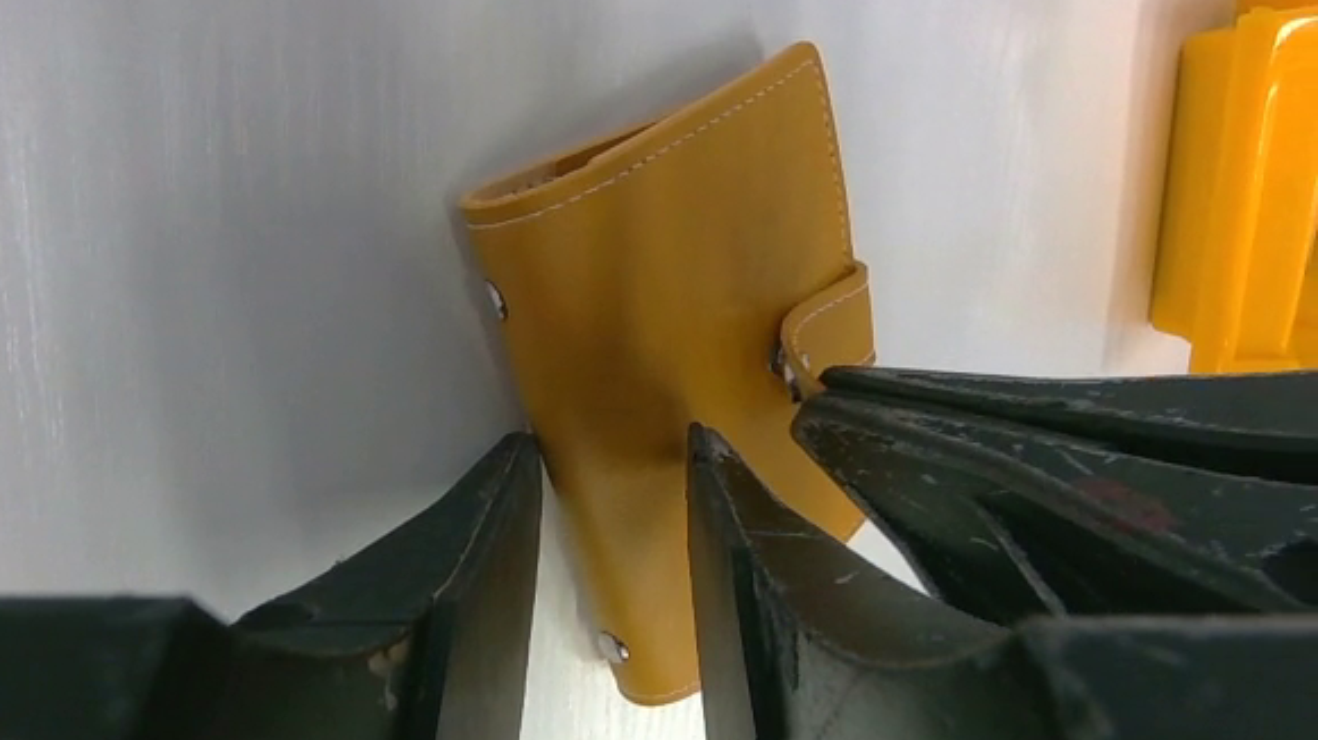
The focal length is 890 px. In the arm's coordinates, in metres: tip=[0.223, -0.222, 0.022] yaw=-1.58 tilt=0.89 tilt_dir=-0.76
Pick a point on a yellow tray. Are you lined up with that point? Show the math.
Yellow tray: at (1235, 289)
Where the gripper would land if lowered straight down: (609, 451)
Offset right in the picture ~ 0.231 m
Offset up in the picture ~ 0.000 m
Picture right, in the arm's axes = (cos(yaw), sin(yaw)) = (cos(-1.58), sin(-1.58)) = (-0.009, -1.000)
Picture up, in the arm's axes = (-sin(yaw), cos(yaw)) = (1.000, -0.009)
Move = offset right * picture right + offset up * picture up = 0.231 * (-0.009, -1.000) + 0.000 * (1.000, -0.009) = (-0.002, -0.231) m
Target = tip + move = (0.223, -0.222) + (-0.002, -0.231) = (0.221, -0.453) m
Length of the move = sqrt((-0.002)**2 + (-0.231)**2) = 0.231 m
Lined up (within 0.02 m)? 0.231 >= 0.02, so no
